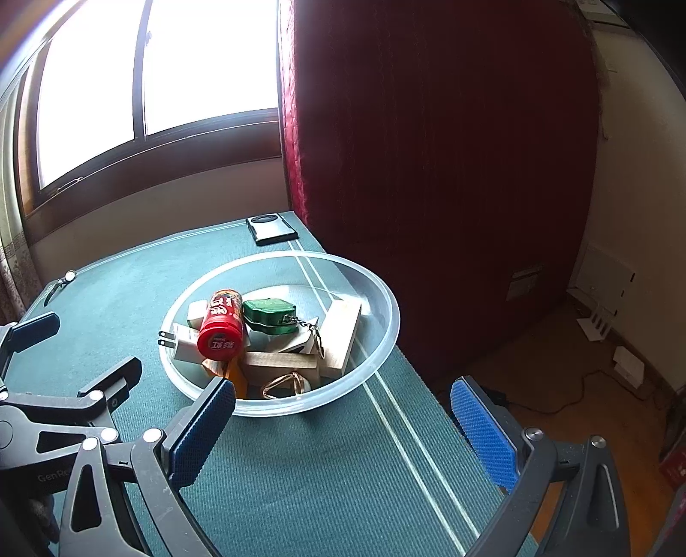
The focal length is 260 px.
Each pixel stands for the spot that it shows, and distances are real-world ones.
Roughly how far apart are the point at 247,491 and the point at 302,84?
1.921ft

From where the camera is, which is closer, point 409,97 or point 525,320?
point 409,97

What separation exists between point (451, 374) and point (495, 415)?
3.434 feet

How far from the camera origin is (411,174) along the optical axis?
1.767 ft

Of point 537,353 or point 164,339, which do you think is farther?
point 537,353

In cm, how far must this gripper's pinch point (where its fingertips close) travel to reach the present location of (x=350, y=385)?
4.3

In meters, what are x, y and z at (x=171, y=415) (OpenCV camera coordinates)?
(-0.143, 0.094, 0.169)

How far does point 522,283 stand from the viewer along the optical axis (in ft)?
3.14

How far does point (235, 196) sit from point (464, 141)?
25.11 inches

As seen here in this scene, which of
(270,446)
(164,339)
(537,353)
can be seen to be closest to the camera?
(270,446)

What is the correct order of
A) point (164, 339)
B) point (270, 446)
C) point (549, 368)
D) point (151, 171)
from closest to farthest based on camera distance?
point (270, 446), point (164, 339), point (151, 171), point (549, 368)

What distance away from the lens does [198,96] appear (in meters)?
0.55

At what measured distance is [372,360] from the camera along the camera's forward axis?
0.607 feet

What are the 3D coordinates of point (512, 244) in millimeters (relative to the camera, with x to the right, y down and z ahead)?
(610, -206, 804)

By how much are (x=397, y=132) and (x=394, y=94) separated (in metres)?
0.09

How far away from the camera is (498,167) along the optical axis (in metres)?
0.62

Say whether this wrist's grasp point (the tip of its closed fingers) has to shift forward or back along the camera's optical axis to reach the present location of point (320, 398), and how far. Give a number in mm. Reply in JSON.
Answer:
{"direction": "forward", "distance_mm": 29}

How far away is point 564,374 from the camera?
3.059 ft

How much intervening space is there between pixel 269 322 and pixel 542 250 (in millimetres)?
1204

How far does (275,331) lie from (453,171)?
0.61 meters

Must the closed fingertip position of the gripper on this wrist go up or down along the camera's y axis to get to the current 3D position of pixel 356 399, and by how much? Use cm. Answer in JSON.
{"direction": "down", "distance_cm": 4.0}

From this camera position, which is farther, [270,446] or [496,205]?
[496,205]

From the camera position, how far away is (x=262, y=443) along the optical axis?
16.2cm

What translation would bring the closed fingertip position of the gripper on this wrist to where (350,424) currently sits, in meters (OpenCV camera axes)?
(0.003, 0.053, 0.049)

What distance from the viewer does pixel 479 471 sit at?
0.453 ft

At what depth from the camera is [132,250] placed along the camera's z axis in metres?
0.46

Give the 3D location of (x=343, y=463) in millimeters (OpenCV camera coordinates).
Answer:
(-1, 109, 153)
